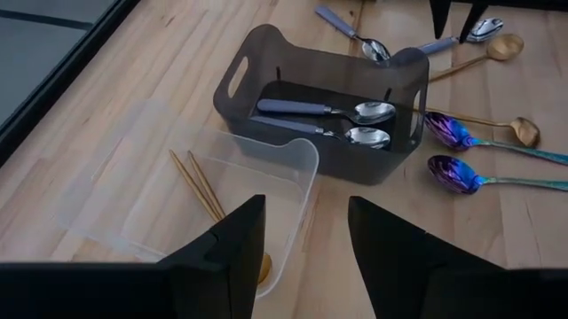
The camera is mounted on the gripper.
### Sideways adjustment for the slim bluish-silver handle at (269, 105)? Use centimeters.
3.2cm left

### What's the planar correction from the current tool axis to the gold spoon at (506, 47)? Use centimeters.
28.5cm right, 7.0cm up

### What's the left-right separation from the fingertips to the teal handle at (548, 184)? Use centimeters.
26.4cm right

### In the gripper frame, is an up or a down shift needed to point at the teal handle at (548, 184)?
down

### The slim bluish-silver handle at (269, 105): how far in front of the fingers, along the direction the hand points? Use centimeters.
approx. 26.7cm

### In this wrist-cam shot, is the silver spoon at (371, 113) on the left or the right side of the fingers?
right

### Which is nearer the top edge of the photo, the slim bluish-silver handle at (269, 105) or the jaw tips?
the slim bluish-silver handle at (269, 105)

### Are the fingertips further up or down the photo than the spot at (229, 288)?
up

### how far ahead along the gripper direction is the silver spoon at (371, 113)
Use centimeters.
approx. 23.7cm

